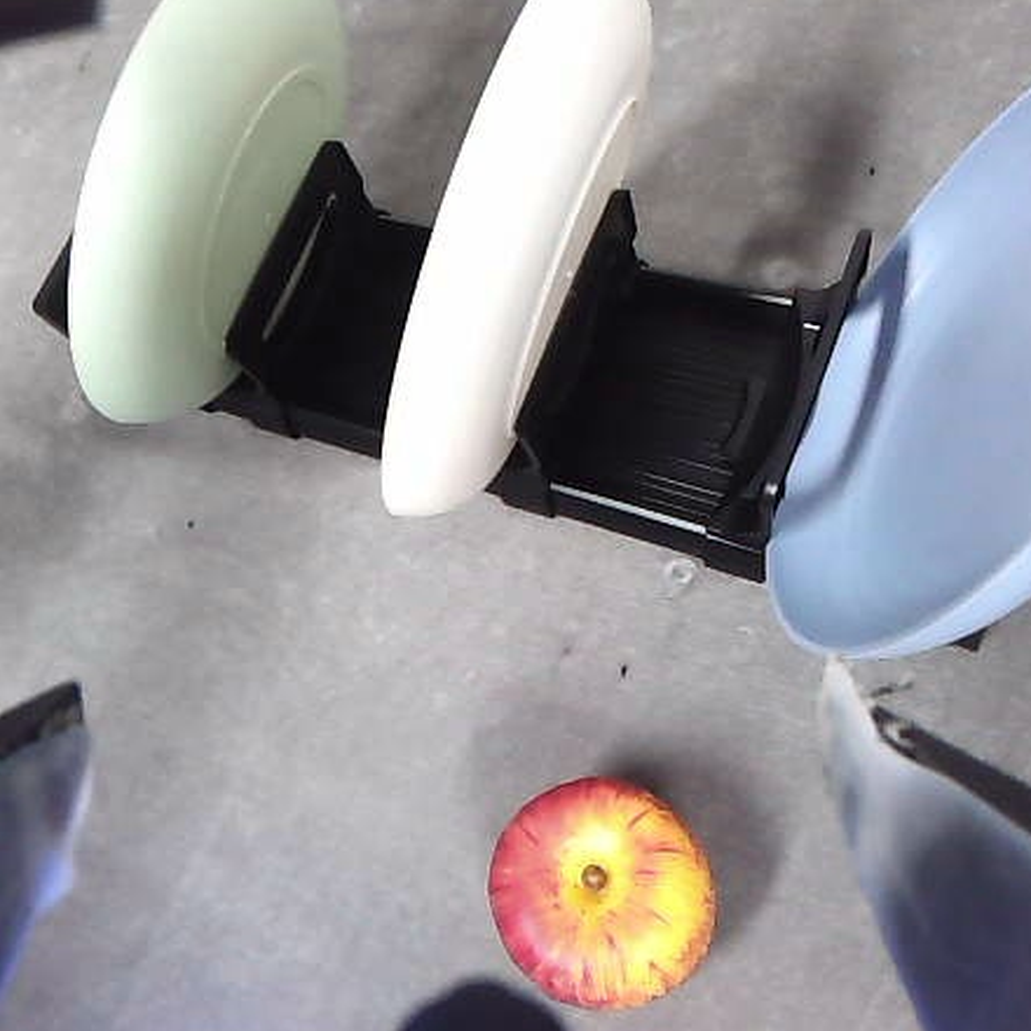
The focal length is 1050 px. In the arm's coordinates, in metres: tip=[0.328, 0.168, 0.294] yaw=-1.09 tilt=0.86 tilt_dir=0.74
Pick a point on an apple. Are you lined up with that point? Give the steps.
Apple: pixel (605, 896)
Going straight down, the gripper lands at: (655, 894)
Gap right in the image ≈ -0.016 m
Gap up in the image ≈ 0.000 m
Image right, in the arm's axes = (cos(yaw), sin(yaw)) = (cos(-1.09), sin(-1.09)) = (0.462, -0.887)
Image up, in the arm's axes = (-sin(yaw), cos(yaw)) = (0.887, 0.462)
Move = gap right × image right + gap up × image up = -0.016 × (0.462, -0.887) + 0.000 × (0.887, 0.462) = (-0.007, 0.014) m
Goal = tip + move = (0.328, 0.168) + (-0.007, 0.014) = (0.321, 0.182) m
Distance to move = √((-0.007)² + 0.014²) = 0.016 m
Lined up (within 0.02 m)? 0.016 < 0.02, so yes
